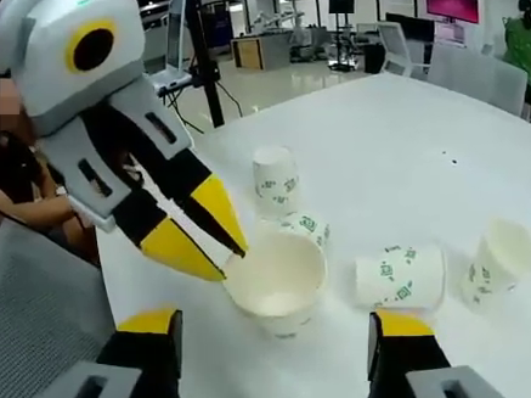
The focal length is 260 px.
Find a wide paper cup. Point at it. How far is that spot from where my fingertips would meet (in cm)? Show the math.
Where the fingertips would meet: at (294, 293), depth ≈ 12.8 cm
Wide paper cup: at (276, 175), depth ≈ 31.9 cm
Forward = object depth - fingertip depth = 31.9 - 12.8 = 19.1 cm
Right of the fingertips ≈ -0.8 cm
Down from the fingertips ≈ -7.1 cm
Straight-line distance = √(forward² + right² + down²) = √(19.1² + (-0.8)² + (-7.1)²) = 20.4 cm
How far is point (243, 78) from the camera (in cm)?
424.3
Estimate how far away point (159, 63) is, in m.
4.62
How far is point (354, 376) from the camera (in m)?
0.17
